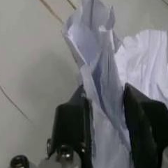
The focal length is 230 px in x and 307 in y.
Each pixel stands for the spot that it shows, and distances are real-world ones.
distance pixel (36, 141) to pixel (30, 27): 7.1 cm
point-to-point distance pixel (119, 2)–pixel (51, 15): 11.1 cm
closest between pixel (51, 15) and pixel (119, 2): Pixel (51, 15)
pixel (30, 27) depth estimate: 16.5 cm
